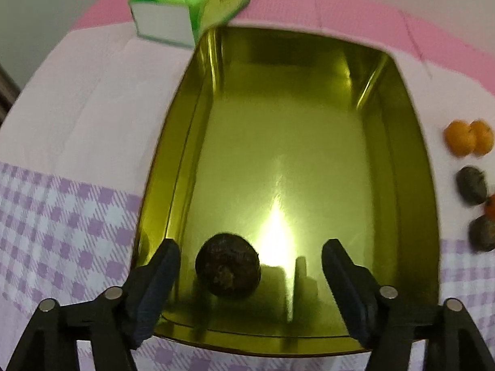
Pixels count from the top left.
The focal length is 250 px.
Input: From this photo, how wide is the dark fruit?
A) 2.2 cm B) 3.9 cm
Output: B
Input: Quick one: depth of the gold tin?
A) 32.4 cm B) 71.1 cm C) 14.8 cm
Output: C
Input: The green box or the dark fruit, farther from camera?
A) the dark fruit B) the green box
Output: B
